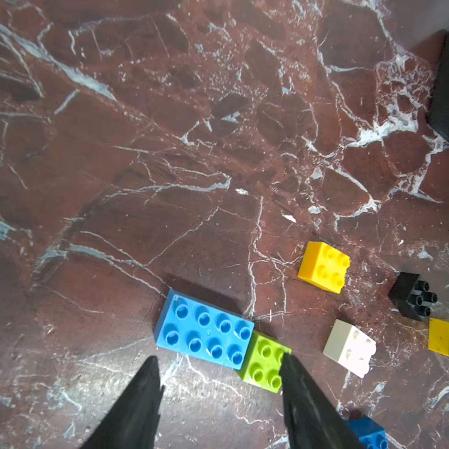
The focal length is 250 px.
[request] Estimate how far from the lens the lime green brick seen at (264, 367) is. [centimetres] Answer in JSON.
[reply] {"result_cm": 18.4}
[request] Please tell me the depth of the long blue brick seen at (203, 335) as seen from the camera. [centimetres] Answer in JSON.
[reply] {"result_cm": 16.9}
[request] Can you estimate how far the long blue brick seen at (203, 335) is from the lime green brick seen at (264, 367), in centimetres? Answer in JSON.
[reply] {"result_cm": 5.4}
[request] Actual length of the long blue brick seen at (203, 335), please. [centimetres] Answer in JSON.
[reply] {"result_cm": 6.6}
